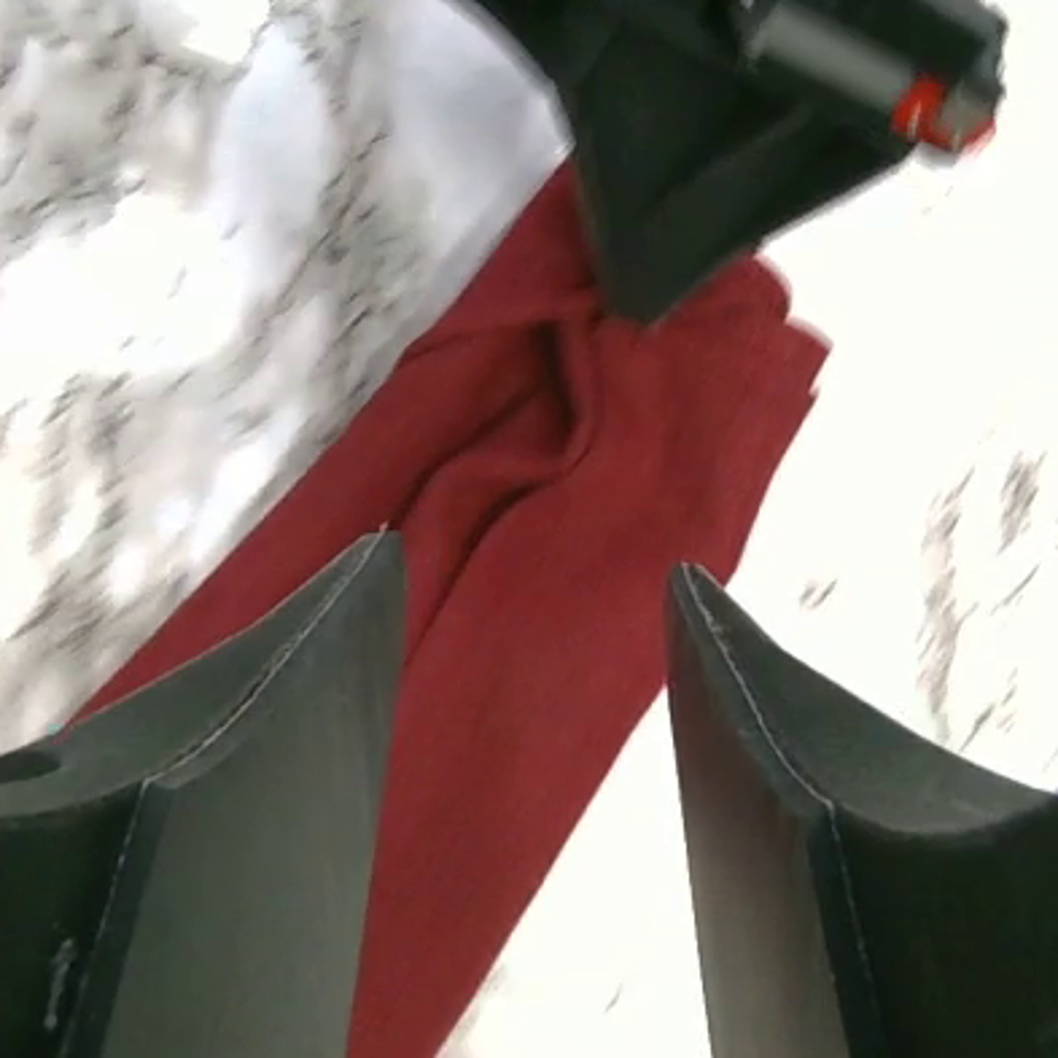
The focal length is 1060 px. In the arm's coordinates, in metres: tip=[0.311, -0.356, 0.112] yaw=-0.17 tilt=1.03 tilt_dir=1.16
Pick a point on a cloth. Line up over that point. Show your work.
Cloth: pixel (555, 450)
Where the gripper would land: (413, 583)
Gap right in the image ≈ 0.031 m
Gap up in the image ≈ 0.029 m
Image right, in the arm's axes = (cos(yaw), sin(yaw)) = (cos(-0.17), sin(-0.17)) = (0.986, -0.169)
Image up, in the arm's axes = (-sin(yaw), cos(yaw)) = (0.169, 0.986)
Move = gap right × image right + gap up × image up = 0.031 × (0.986, -0.169) + 0.029 × (0.169, 0.986) = (0.035, 0.023) m
New position = tip + move = (0.311, -0.356) + (0.035, 0.023) = (0.346, -0.333) m
Distance to move = √(0.035² + 0.023²) = 0.042 m
Already lined up (within 0.02 m)? 0.042 ≥ 0.02, so no
